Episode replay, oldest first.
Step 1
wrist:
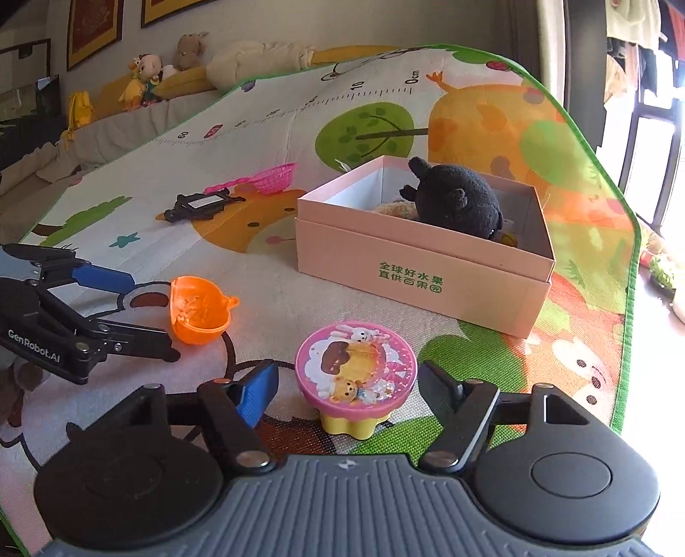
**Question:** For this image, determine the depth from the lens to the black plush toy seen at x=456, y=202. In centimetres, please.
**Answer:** 22.4cm.

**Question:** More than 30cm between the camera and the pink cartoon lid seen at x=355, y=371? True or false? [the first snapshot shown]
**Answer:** False.

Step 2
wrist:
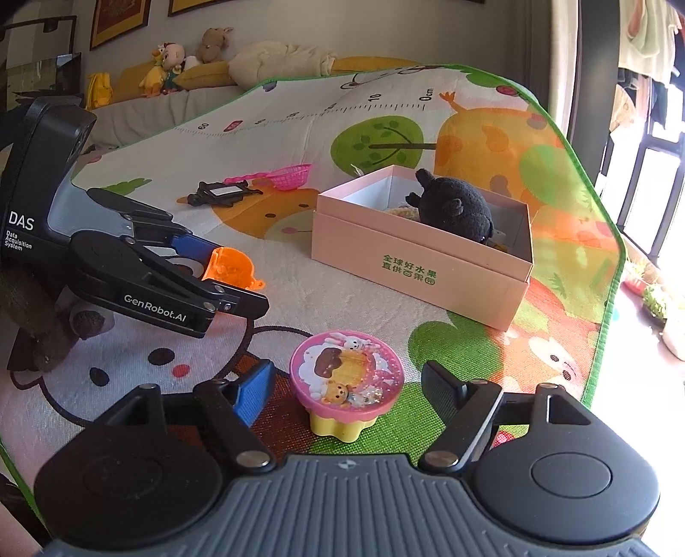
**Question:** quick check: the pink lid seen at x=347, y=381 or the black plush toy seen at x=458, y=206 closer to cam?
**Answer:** The pink lid.

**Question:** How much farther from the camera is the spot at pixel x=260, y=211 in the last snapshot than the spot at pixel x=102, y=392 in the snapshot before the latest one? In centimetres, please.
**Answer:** 25.8cm.

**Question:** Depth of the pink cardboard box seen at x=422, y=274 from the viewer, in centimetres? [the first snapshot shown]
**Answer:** 22.4cm.

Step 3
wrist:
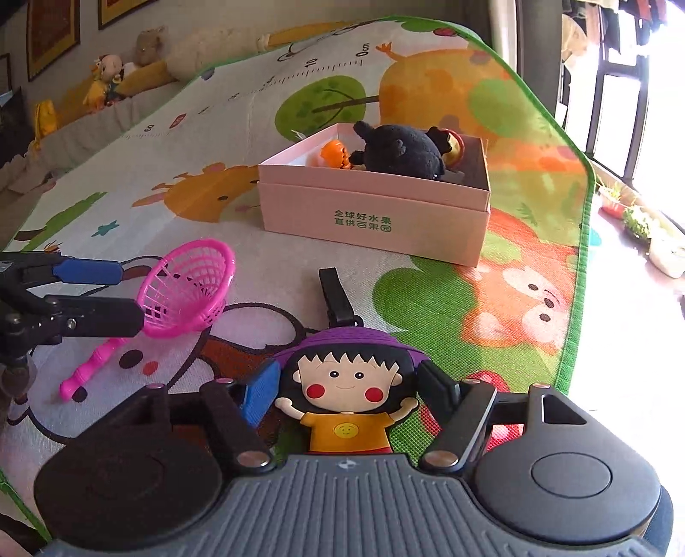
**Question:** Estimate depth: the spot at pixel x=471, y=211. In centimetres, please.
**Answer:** 22.1cm.

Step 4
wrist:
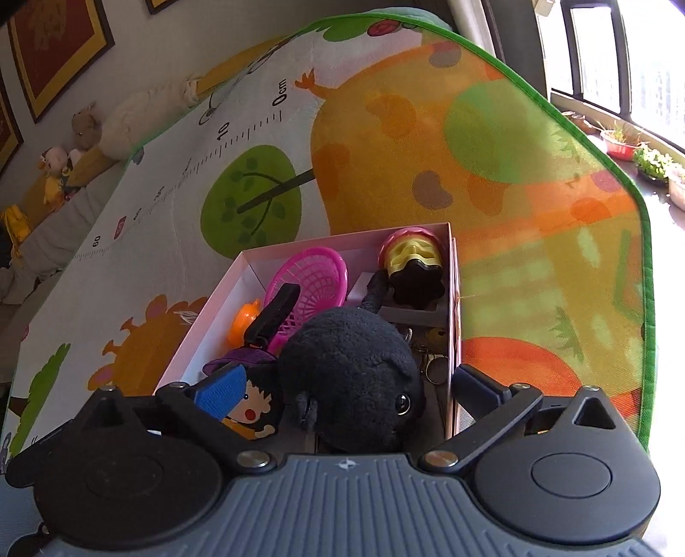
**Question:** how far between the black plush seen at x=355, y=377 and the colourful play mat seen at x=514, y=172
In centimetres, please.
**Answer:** 24.9cm.

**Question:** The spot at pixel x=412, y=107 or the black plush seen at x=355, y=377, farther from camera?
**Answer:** The spot at pixel x=412, y=107.

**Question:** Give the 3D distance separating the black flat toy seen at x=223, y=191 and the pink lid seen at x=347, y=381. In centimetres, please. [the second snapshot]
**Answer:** 39.9cm.

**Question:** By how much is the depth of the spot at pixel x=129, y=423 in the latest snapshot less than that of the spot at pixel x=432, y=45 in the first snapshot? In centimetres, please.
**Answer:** 49.5cm.

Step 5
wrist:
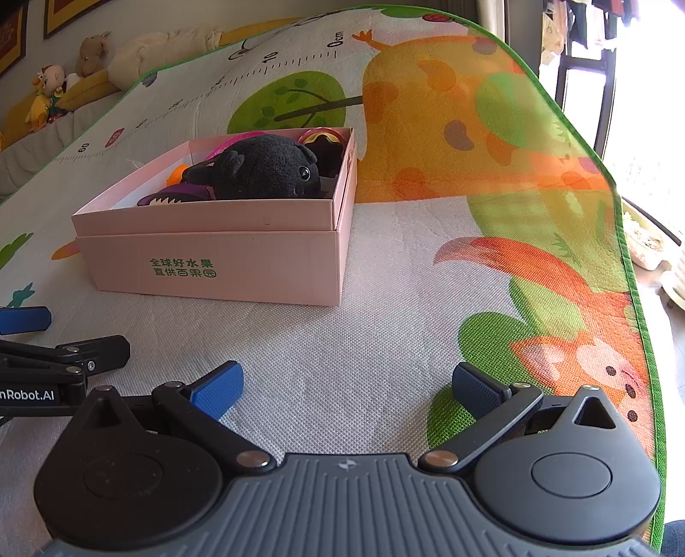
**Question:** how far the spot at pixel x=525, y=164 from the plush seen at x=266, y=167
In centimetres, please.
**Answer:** 30.1cm.

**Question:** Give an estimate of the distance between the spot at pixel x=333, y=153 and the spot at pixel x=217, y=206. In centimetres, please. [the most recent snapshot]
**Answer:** 14.1cm.

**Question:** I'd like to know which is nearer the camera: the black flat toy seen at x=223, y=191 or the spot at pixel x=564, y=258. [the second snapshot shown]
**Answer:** The spot at pixel x=564, y=258.

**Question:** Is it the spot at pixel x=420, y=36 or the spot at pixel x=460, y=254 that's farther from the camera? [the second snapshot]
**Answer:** The spot at pixel x=420, y=36.

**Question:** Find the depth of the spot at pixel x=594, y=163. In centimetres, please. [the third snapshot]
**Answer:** 206.7cm.

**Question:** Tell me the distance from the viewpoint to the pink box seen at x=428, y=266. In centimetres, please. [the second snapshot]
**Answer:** 25.8cm.

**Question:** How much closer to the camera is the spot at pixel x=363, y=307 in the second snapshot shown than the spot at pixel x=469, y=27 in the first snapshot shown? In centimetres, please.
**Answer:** 60.0cm.

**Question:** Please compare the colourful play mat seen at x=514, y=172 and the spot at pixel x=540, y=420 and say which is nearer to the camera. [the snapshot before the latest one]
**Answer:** The spot at pixel x=540, y=420.

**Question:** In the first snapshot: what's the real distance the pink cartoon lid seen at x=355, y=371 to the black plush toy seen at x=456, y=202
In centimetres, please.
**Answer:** 15.8cm.

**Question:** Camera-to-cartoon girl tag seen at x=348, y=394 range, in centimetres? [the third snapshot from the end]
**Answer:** 13.4cm.

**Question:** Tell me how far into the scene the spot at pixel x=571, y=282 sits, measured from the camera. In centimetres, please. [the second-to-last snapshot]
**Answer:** 22.6cm.

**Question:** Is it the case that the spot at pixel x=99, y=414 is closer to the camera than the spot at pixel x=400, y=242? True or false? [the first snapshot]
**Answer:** True.

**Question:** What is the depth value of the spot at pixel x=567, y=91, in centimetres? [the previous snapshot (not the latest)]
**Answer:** 204.7cm.

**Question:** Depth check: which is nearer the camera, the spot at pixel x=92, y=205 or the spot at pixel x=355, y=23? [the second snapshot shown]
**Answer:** The spot at pixel x=92, y=205.

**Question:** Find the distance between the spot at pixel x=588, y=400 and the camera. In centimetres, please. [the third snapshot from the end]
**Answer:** 14.7cm.

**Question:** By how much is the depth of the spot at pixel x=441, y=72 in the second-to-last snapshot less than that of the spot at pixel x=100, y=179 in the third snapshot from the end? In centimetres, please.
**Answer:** 28.7cm.

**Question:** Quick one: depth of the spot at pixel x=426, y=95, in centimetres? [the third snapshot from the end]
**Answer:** 40.7cm.

